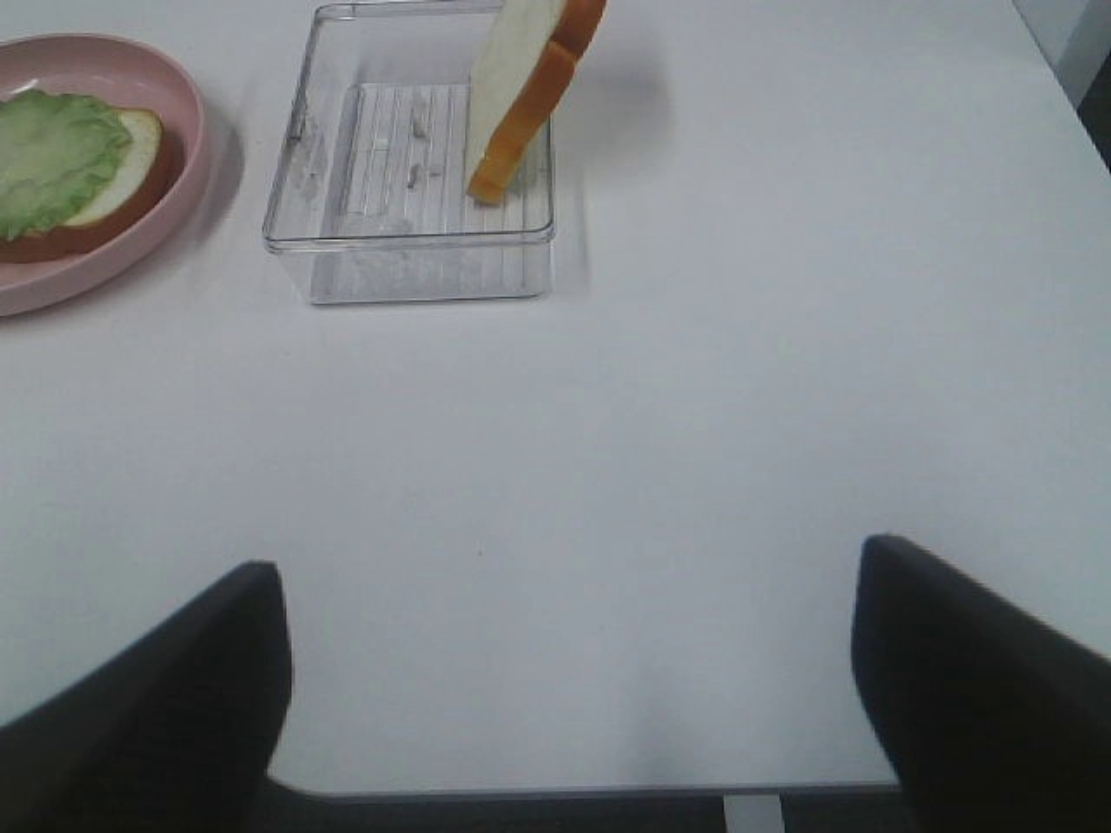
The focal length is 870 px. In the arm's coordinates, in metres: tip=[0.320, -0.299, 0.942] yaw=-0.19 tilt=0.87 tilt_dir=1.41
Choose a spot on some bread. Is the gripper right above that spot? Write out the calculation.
Bread: pixel (141, 181)
Spot straight below the gripper: (560, 767)
Gap right in the picture ≈ -0.214 m
Gap up in the picture ≈ 0.280 m
Picture right, in the arm's axes = (cos(yaw), sin(yaw)) = (cos(-0.19), sin(-0.19)) = (0.982, -0.189)
Picture up, in the arm's axes = (-sin(yaw), cos(yaw)) = (0.189, 0.982)
Move = gap right * picture right + gap up * picture up = -0.214 * (0.982, -0.189) + 0.280 * (0.189, 0.982) = (-0.157, 0.315) m
Goal = tip + move = (0.320, -0.299) + (-0.157, 0.315) = (0.163, 0.016) m
Length of the move = sqrt((-0.157)^2 + 0.315^2) = 0.352 m
Lined up (within 0.02 m)? 0.352 >= 0.02, so no
